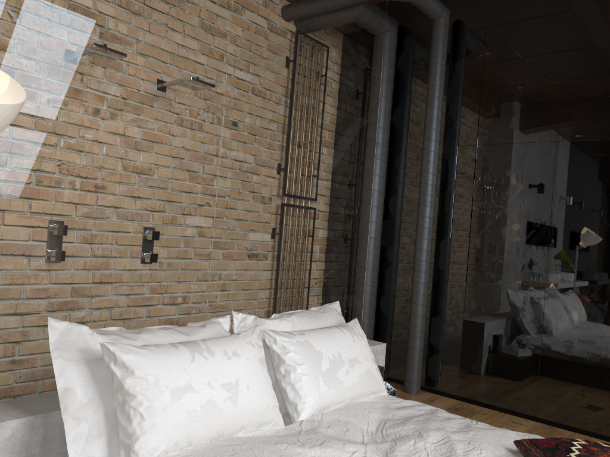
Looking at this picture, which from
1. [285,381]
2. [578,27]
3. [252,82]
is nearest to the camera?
[285,381]

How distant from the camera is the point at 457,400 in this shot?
4.15 meters

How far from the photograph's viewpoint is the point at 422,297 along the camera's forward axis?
415 centimetres

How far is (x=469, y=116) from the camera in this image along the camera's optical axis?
13.9 ft

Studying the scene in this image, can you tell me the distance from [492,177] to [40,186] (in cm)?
323

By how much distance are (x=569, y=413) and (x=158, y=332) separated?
2997mm

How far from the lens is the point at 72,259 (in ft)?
6.82

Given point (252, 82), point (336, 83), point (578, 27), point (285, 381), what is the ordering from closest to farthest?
point (285, 381)
point (252, 82)
point (336, 83)
point (578, 27)

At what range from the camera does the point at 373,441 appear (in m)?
2.11

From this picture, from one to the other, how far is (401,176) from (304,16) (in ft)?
6.27

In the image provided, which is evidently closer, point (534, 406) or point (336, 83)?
point (336, 83)

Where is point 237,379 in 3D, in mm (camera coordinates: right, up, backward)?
(-251, -567, -1977)

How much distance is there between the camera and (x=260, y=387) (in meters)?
2.05

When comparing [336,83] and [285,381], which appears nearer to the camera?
[285,381]

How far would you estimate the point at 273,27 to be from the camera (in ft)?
9.41

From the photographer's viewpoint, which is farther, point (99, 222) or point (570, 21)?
point (570, 21)

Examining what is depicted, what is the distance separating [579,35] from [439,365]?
267cm

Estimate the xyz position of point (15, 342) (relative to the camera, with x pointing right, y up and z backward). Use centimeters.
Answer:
(-106, -42, -193)

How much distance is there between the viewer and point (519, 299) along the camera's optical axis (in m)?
3.90

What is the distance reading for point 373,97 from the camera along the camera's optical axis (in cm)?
366

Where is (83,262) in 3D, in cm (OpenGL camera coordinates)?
(-89, -14, -211)

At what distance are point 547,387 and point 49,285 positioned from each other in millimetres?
3323

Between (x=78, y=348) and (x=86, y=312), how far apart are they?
0.34 m
